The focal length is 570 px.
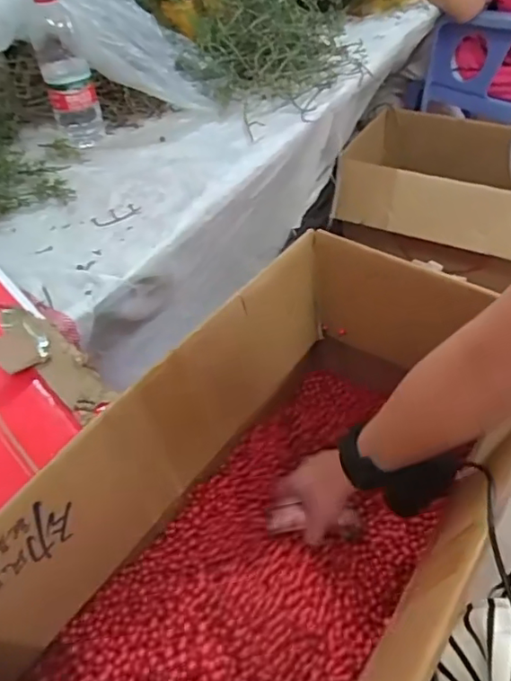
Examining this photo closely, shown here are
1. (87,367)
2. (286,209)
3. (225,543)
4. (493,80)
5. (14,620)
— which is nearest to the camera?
(14,620)

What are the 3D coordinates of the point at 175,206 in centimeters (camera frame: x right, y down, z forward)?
(-10.2, -17.3, 72.0)

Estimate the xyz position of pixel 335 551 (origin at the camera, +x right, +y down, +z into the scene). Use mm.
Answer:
(79, 206, 572)

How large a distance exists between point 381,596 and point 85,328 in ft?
1.274

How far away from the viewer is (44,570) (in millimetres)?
412

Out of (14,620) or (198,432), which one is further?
(198,432)

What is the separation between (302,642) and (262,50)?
82.3 centimetres

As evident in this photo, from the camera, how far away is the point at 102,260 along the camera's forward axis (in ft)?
2.133

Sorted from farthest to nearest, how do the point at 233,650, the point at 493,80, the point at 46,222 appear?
the point at 493,80, the point at 46,222, the point at 233,650

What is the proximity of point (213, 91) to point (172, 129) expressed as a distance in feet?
0.332

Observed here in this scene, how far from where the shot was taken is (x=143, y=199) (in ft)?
2.398

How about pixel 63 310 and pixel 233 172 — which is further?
pixel 233 172

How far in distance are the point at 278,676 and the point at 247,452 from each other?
0.213 m

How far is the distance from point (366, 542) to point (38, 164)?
2.061 feet

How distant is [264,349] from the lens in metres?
0.546

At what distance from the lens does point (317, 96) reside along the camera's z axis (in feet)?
2.876

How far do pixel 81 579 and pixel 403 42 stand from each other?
3.480 ft

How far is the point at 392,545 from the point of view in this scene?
0.564 meters

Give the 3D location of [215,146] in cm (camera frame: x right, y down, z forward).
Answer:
(-5.7, -28.3, 81.2)

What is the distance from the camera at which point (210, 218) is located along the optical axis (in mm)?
721

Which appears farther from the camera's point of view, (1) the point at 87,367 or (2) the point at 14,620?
(1) the point at 87,367

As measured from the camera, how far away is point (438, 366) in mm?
380

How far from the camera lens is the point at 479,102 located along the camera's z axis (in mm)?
1298
